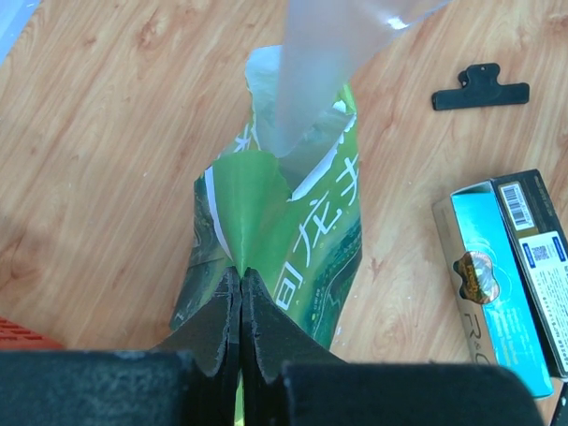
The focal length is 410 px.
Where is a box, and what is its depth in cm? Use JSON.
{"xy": [517, 280], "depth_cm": 35.9}
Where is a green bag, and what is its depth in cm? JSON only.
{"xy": [308, 192], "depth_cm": 22.0}
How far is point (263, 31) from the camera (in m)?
0.476
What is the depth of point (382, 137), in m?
0.442
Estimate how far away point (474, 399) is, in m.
0.031
